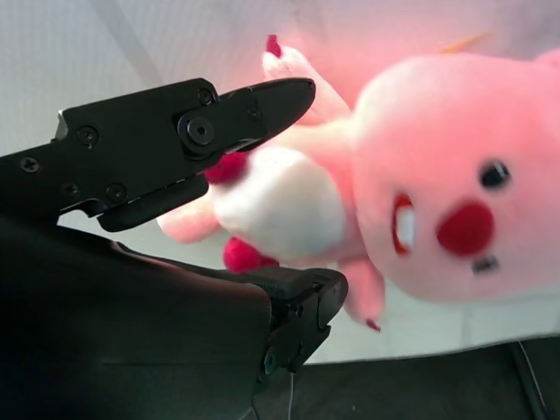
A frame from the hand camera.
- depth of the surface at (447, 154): 13.3 centimeters
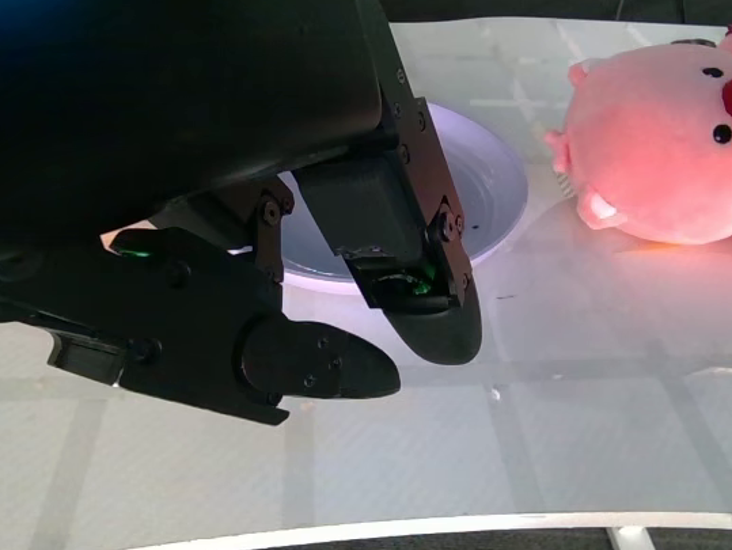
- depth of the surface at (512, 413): 23.8 centimeters
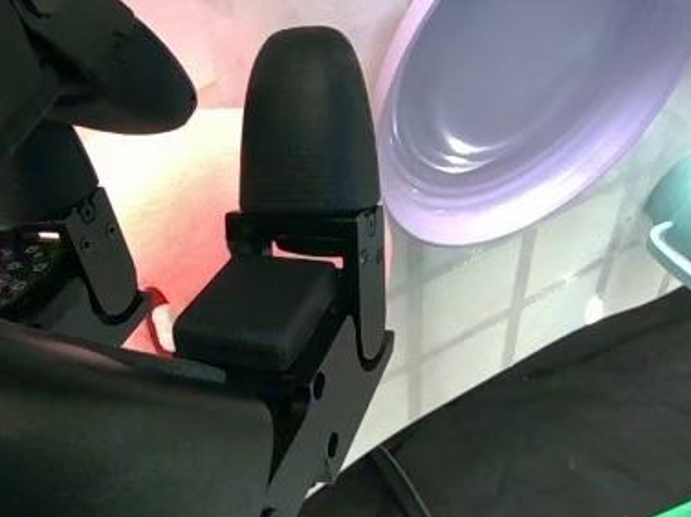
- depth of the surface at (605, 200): 49.5 centimeters
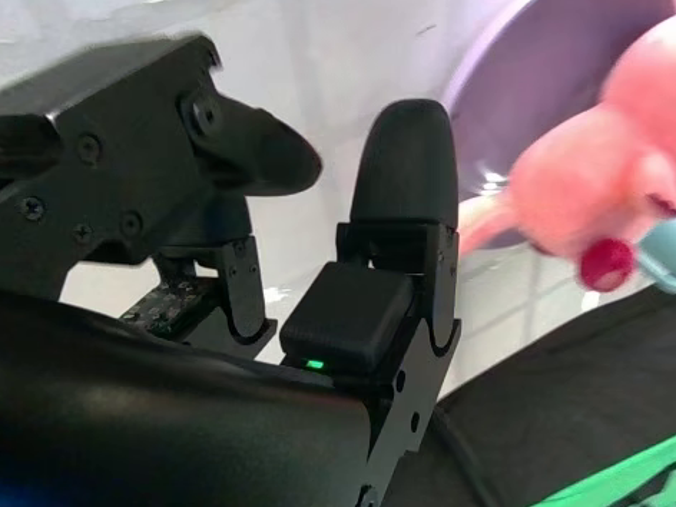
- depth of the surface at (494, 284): 48.8 centimeters
